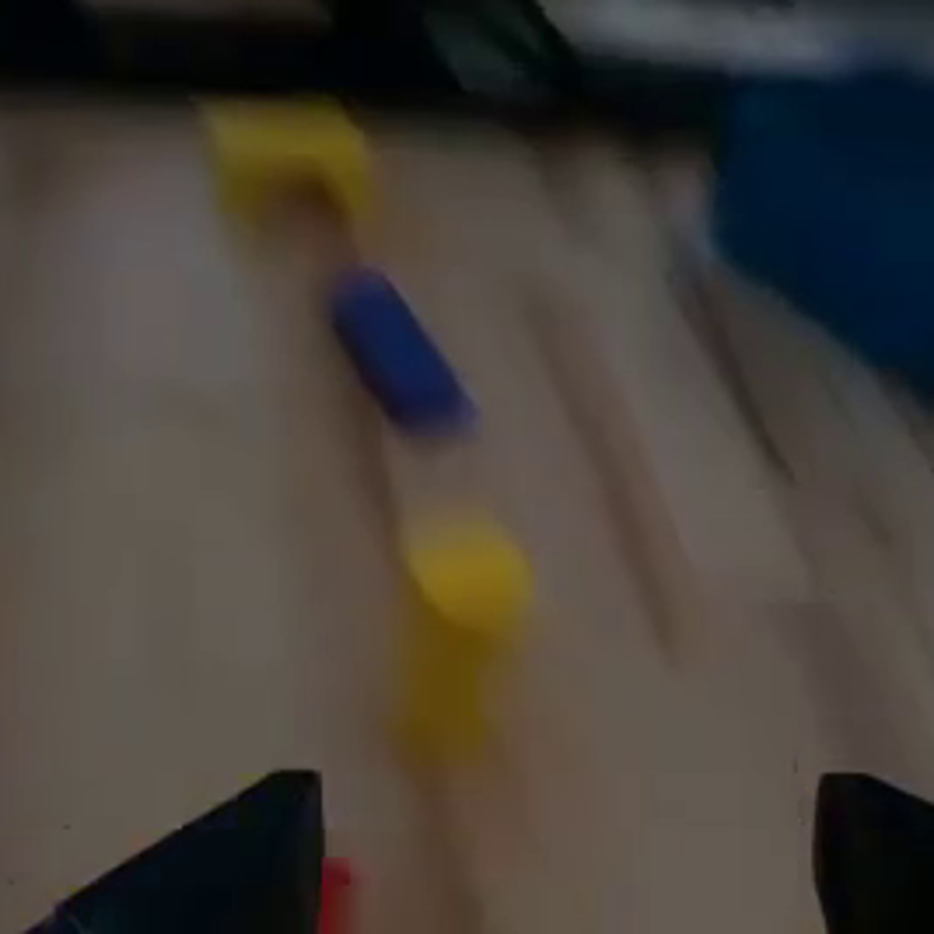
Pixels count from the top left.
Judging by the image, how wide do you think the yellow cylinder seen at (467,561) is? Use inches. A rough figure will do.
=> 1 inch
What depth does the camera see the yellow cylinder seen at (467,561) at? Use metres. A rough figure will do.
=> 0.27 metres
